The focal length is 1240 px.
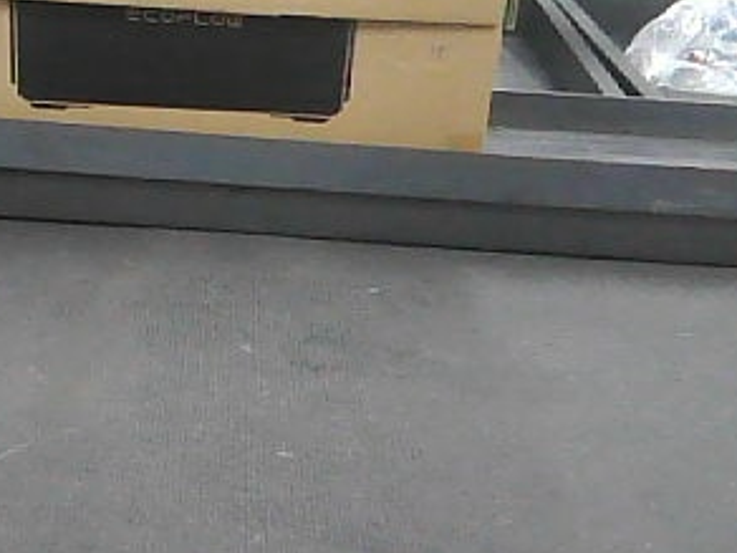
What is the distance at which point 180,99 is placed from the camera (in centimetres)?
91.2

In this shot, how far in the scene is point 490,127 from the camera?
1177mm

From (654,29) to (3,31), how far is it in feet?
3.68

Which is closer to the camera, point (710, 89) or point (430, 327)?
point (430, 327)

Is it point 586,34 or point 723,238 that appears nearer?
point 723,238

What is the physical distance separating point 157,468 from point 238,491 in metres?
0.05

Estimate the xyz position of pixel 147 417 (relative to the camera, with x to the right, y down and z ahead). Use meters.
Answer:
(-0.124, 0.080, 0.695)

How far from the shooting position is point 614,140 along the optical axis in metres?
1.18

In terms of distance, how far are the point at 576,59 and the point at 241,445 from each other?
3.542ft

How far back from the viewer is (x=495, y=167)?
36.22 inches

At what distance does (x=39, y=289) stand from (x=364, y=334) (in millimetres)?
219

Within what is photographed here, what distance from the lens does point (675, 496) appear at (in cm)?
69.4

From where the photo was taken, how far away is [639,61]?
1727mm

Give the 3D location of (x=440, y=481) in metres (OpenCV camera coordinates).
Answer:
(0.039, 0.110, 0.677)

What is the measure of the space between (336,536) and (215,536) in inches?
2.38

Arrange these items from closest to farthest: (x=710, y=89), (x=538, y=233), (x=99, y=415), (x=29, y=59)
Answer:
(x=99, y=415)
(x=29, y=59)
(x=538, y=233)
(x=710, y=89)

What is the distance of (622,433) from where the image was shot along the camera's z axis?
2.446ft

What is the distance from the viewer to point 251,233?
3.056 ft

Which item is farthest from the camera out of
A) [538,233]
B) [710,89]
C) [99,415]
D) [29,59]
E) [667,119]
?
[710,89]

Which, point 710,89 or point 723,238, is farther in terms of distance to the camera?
point 710,89

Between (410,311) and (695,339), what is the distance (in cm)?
18.9

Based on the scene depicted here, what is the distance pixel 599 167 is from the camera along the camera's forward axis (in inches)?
36.56

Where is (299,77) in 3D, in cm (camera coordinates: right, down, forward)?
(-5.0, -14.5, 91.5)
